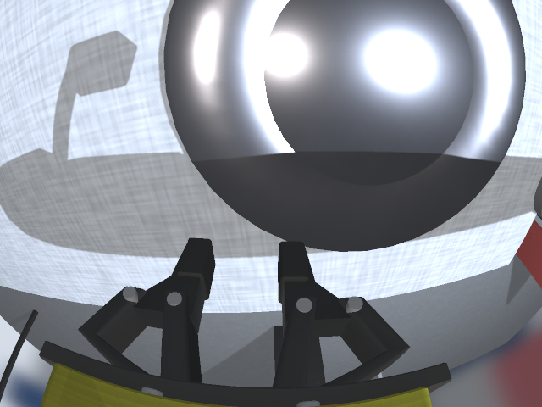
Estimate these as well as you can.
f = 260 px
depth reading for the plate @ x=345, y=110: 147 mm
d_depth(the spot at x=24, y=204, the spot at x=396, y=124): 31 mm
camera-to-spot at x=69, y=308 distance: 1576 mm
farther one between the spot at x=268, y=125 and the spot at x=228, y=336: the spot at x=228, y=336
the spot at x=463, y=294 camera depth: 1567 mm
3D dist the plate @ x=345, y=110 to the spot at x=396, y=124: 38 mm
distance camera to the spot at x=322, y=135: 157 mm
